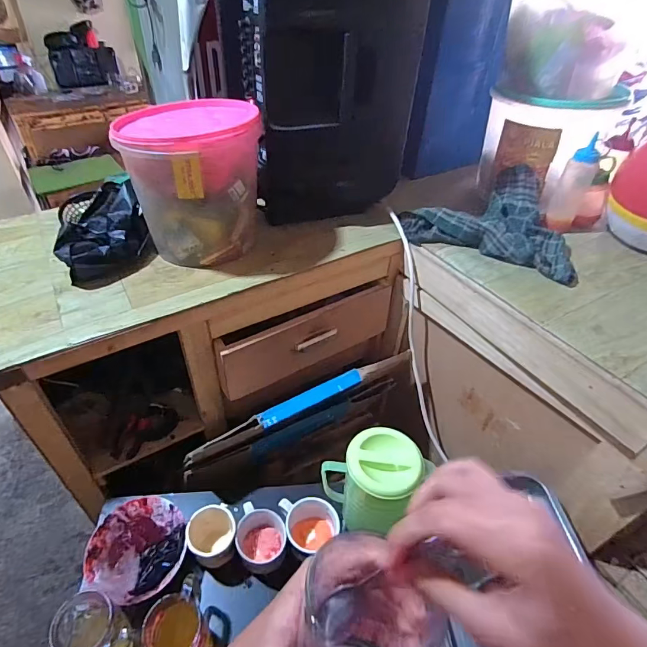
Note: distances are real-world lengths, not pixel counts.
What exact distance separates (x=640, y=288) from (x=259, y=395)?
30.79 inches

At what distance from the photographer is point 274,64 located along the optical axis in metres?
0.70

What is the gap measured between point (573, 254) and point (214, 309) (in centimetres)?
72.3

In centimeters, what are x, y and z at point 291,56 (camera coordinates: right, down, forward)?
(-5.7, -45.8, 70.2)

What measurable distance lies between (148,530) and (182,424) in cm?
24.8

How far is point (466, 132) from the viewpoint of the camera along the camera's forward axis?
1254mm

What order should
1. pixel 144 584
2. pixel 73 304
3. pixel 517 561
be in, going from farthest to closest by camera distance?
pixel 73 304
pixel 144 584
pixel 517 561

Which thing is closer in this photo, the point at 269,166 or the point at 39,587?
the point at 269,166

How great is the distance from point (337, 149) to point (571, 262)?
504mm

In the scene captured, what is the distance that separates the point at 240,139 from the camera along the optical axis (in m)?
0.67

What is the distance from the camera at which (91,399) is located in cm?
91.0

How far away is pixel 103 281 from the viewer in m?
0.74

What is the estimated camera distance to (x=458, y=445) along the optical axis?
99.8 centimetres

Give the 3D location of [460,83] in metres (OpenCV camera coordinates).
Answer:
(0.369, -0.659, 1.161)

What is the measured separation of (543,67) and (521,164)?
0.588ft

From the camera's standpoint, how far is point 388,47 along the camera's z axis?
0.73 m

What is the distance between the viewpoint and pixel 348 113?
0.79 meters

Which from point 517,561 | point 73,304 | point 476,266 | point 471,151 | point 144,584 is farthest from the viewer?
point 471,151

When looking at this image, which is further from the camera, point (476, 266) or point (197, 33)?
point (197, 33)

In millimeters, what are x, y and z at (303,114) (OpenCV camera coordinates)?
(-40, -390, 765)

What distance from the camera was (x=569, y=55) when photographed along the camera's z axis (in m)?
0.80

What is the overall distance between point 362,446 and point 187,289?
1.339ft

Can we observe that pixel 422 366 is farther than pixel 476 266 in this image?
Yes
